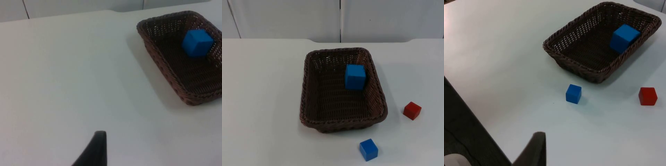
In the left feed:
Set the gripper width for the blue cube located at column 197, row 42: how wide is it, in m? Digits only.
0.072

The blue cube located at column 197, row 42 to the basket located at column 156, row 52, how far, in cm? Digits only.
11.3

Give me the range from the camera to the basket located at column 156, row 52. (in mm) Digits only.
504

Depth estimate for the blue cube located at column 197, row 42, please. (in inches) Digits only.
20.8

